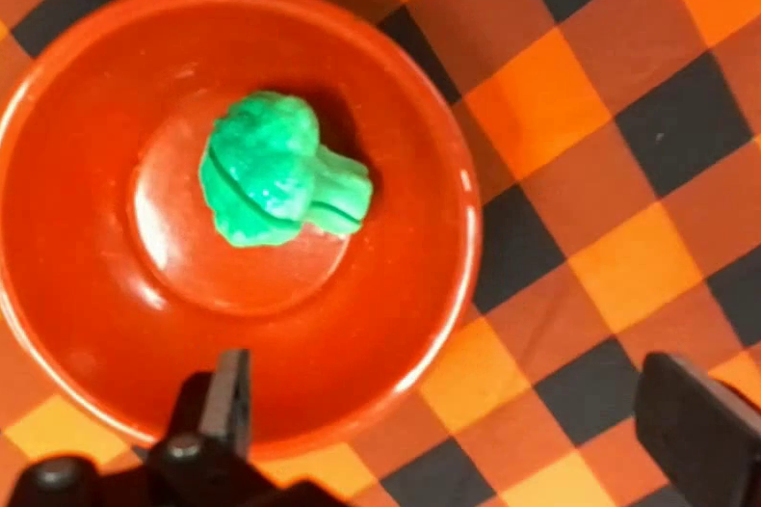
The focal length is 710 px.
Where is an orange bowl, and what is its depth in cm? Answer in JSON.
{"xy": [66, 200], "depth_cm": 26.9}
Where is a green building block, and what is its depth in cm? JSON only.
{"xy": [264, 170], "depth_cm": 22.4}
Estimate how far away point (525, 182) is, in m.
0.279
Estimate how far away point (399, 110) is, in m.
0.228
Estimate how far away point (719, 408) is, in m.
0.132
